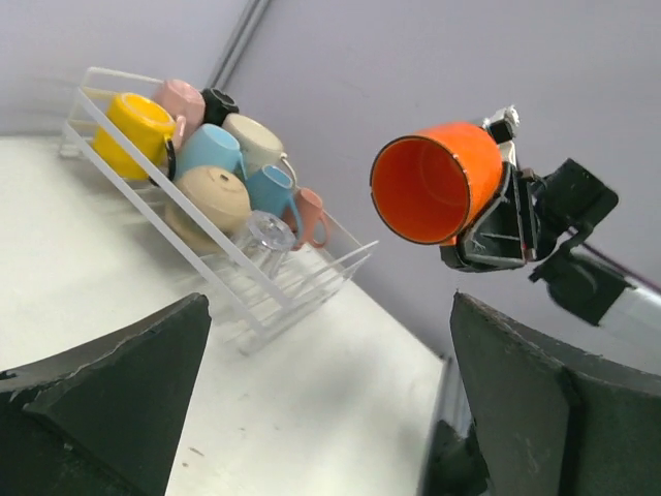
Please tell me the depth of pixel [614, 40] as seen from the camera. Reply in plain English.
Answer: The depth is 0.604 m.
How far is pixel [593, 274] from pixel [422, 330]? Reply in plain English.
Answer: That's roughly 0.448 m.
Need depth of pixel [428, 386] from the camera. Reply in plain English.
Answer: Depth: 0.688 m.
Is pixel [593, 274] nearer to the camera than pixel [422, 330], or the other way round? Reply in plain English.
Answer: Should be pixel [593, 274].
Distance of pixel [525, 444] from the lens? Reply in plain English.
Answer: Approximately 0.091 m.
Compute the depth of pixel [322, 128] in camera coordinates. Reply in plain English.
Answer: 0.799 m.
